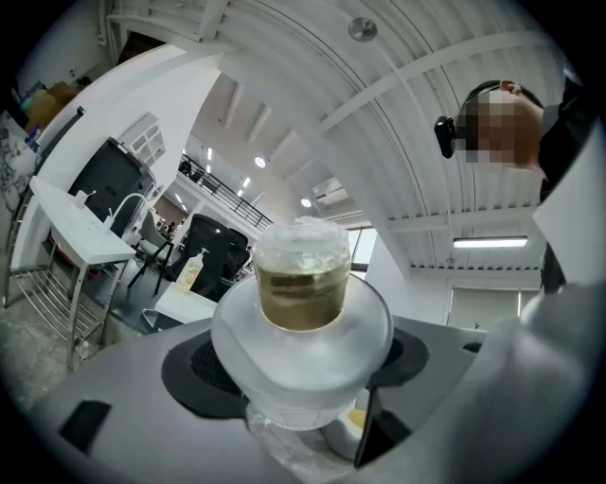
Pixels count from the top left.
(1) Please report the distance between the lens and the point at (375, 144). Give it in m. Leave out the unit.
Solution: 1.32
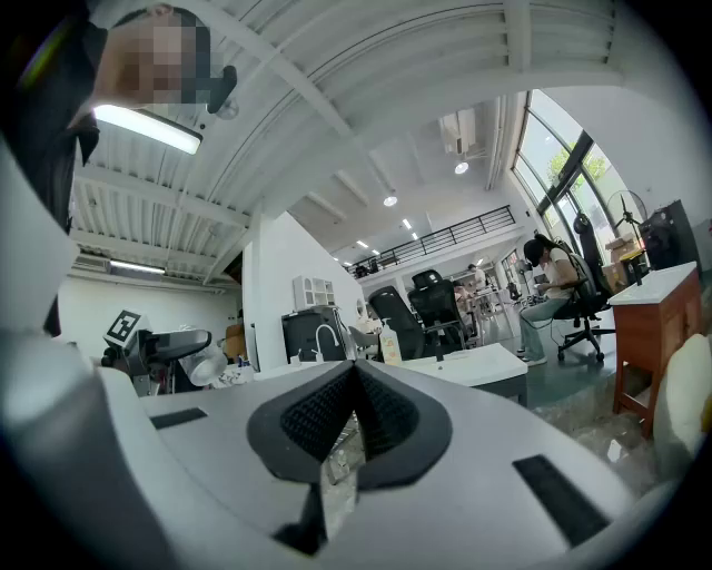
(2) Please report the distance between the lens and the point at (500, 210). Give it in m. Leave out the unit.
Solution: 4.82
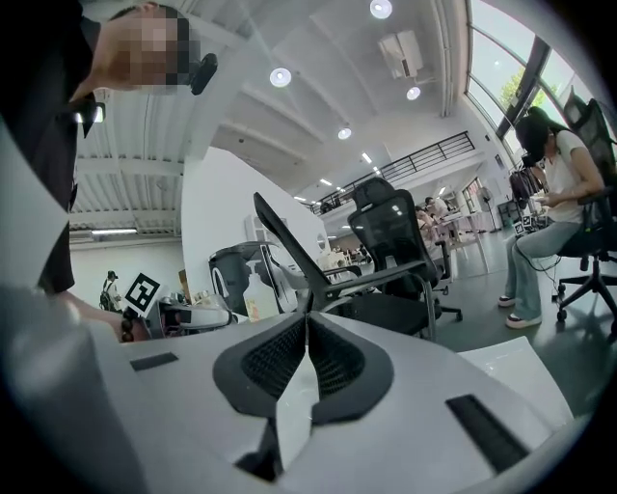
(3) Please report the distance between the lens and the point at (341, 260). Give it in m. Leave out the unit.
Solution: 4.23
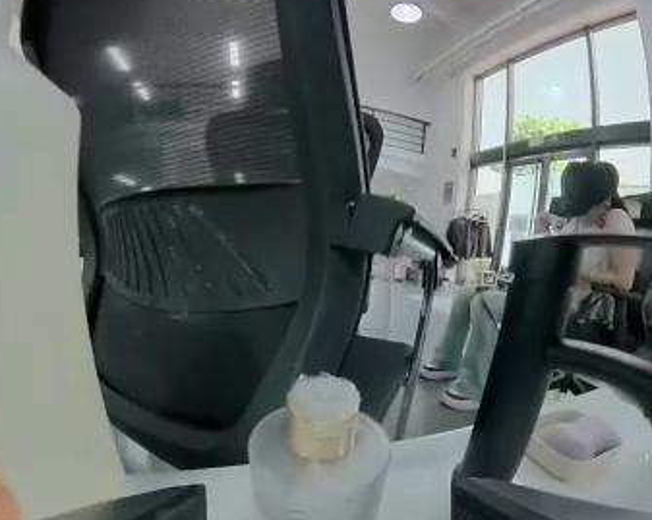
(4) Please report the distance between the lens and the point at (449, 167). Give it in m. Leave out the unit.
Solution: 5.48
